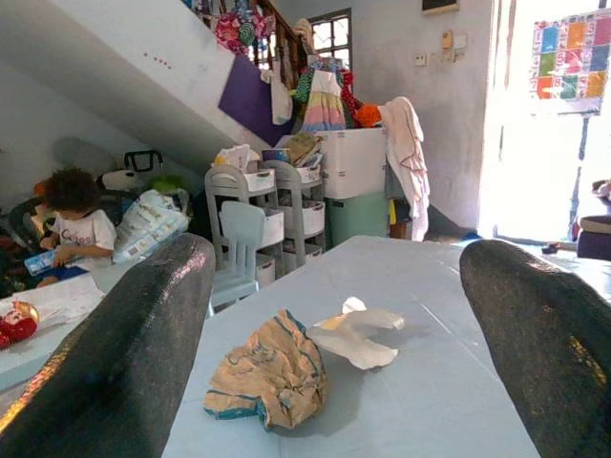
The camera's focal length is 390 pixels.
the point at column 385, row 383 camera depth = 37.0 centimetres.
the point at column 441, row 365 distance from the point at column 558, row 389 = 36.1 centimetres.
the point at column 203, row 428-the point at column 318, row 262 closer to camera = The point at column 203, row 428.
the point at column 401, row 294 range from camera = 57.0 centimetres.
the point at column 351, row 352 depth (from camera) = 38.5 centimetres.
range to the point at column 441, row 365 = 39.4 centimetres.
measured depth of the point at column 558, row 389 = 6.7 centimetres.
